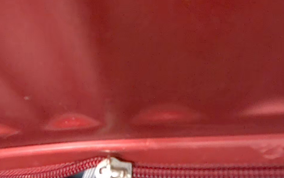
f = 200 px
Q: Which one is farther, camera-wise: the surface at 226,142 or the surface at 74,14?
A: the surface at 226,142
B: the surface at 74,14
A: A: the surface at 226,142
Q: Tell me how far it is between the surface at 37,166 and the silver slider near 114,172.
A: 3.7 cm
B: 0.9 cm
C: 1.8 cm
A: A: 3.7 cm
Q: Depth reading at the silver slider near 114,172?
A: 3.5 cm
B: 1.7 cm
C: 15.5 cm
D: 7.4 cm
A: D: 7.4 cm
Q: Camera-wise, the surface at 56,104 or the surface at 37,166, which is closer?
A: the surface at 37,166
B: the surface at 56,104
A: B: the surface at 56,104
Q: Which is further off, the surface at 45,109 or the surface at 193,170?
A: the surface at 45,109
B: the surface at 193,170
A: B: the surface at 193,170
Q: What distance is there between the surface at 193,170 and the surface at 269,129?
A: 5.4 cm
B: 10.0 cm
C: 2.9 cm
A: C: 2.9 cm
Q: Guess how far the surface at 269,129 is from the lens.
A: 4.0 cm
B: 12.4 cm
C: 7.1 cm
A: C: 7.1 cm
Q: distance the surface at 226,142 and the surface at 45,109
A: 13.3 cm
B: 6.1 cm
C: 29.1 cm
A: B: 6.1 cm
